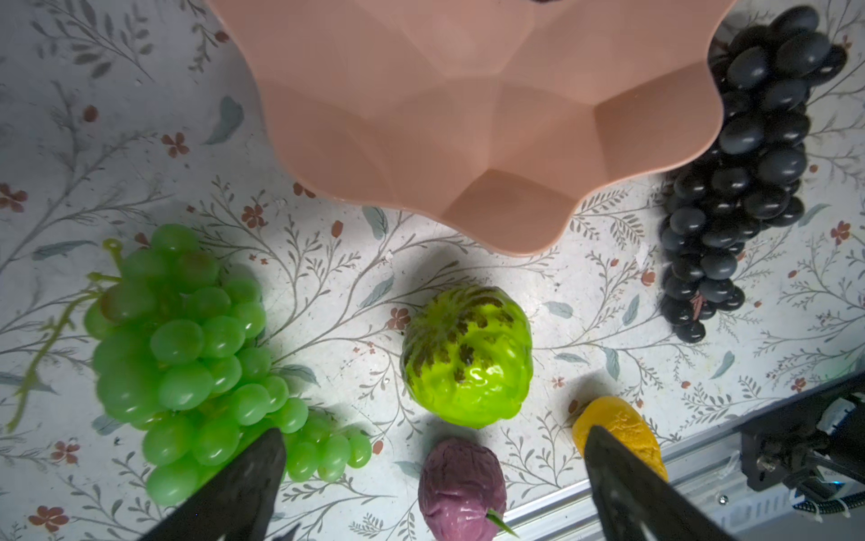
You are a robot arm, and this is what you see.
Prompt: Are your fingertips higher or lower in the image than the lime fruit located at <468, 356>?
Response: Lower

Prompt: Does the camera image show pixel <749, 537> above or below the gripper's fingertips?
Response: Below

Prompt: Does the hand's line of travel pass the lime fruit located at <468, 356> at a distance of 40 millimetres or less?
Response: Yes

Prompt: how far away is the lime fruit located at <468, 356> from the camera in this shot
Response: Around 141 millimetres

